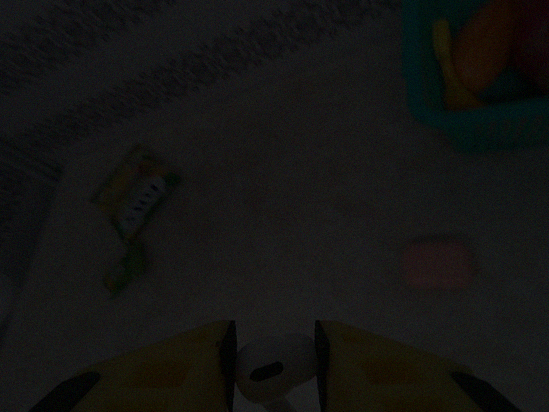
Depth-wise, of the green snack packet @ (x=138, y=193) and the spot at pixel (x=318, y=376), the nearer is the spot at pixel (x=318, y=376).
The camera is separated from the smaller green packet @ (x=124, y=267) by 48.6 centimeters.
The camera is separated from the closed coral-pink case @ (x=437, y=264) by 30.4 centimeters.
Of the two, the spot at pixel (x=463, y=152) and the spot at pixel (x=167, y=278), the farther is the spot at pixel (x=167, y=278).
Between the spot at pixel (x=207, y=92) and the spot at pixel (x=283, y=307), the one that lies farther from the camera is the spot at pixel (x=207, y=92).
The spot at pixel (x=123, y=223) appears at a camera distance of 53.0 centimeters.
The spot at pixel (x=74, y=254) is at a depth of 58.8 centimeters.
